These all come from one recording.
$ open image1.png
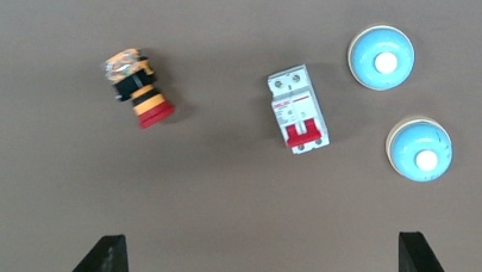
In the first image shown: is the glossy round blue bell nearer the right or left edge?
right
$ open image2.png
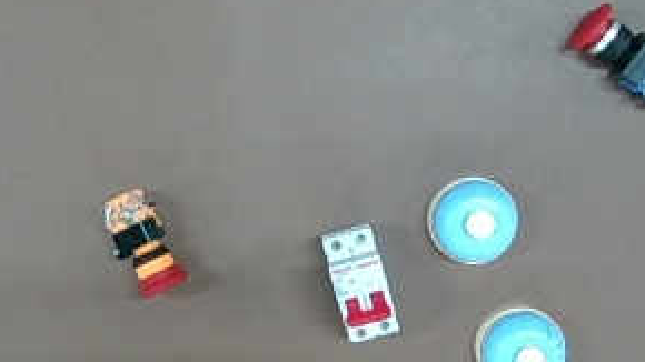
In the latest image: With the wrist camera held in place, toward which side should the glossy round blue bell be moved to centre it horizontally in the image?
left
